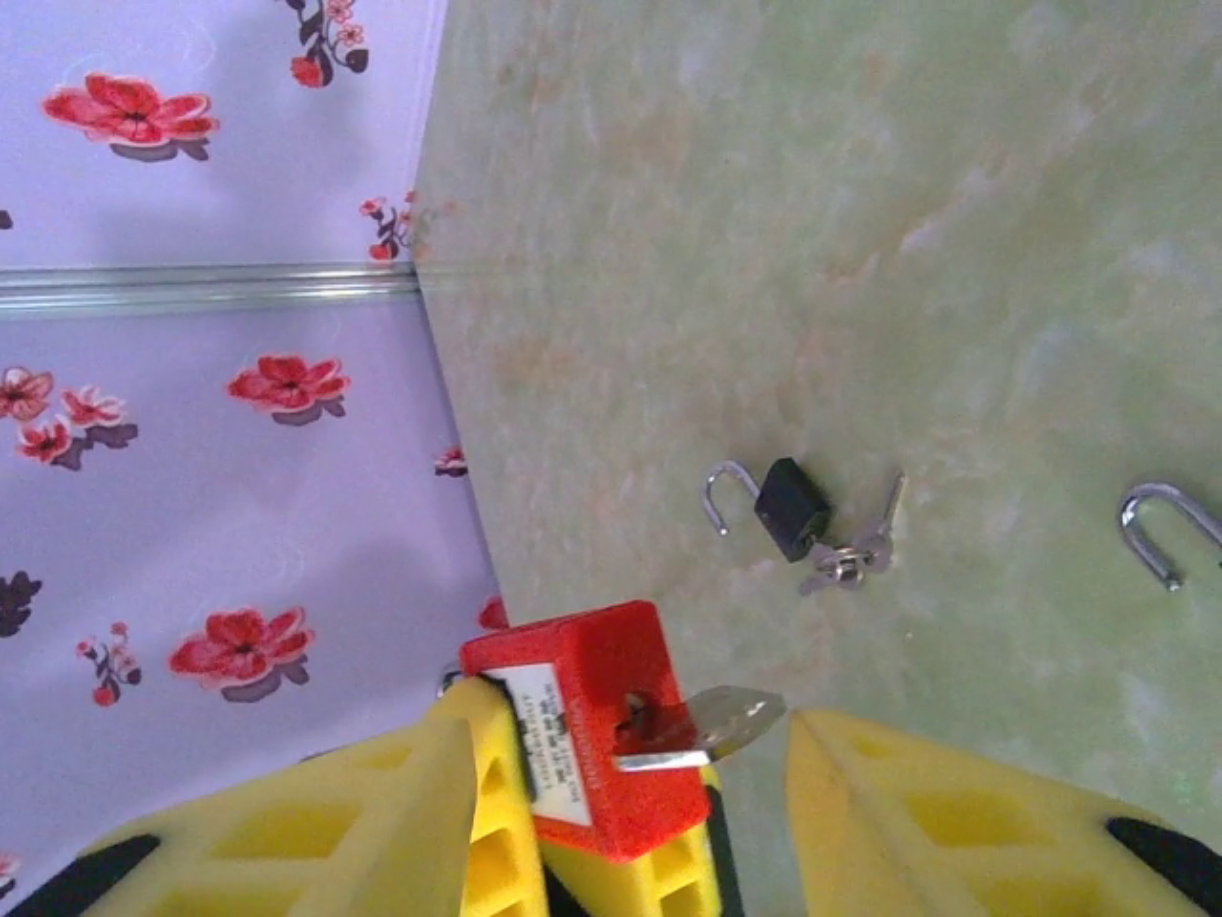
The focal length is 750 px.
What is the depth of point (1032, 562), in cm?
21.0
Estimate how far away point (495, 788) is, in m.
0.131
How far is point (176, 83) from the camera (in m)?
0.585
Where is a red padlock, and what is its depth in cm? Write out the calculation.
Pixel: (575, 673)
Endpoints: (554, 620), (622, 861)
Apparent span = √((622 - 554)² + (861 - 620)²) = 250 px
Actual span ≈ 3.9 cm
Depth = focal length × actual span / apparent span = 750 × 3.9 / 250 = 11.7 cm
